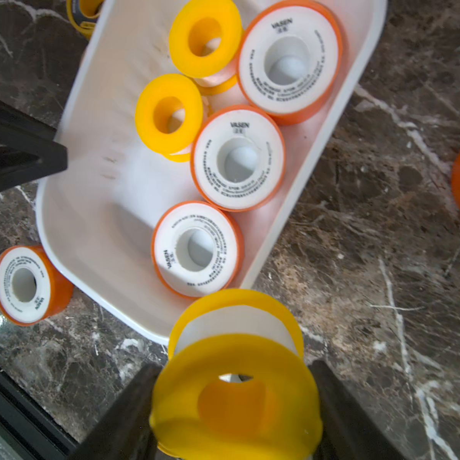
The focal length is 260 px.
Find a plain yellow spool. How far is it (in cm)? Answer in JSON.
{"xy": [237, 406], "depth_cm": 9.2}
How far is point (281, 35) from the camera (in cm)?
17.9
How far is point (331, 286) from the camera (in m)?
0.201
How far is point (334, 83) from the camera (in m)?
0.175
